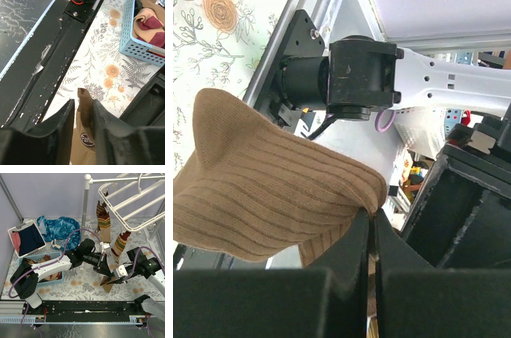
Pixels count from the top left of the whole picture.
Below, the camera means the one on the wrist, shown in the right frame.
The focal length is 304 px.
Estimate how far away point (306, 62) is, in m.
0.363
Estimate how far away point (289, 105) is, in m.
0.386
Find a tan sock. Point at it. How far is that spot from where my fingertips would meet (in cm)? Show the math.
Where the fingertips would meet: pixel (372, 210), depth ≈ 14.9 cm
Tan sock: pixel (239, 198), depth ≈ 15.0 cm
Ahead = object depth - fingertip depth = 15.0 - 14.9 = 0.1 cm
Right of the fingertips ≈ -6.6 cm
Down from the fingertips ≈ -0.6 cm
Straight-line distance = √(ahead² + right² + down²) = √(0.1² + (-6.6)² + (-0.6)²) = 6.6 cm
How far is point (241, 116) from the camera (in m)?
0.157
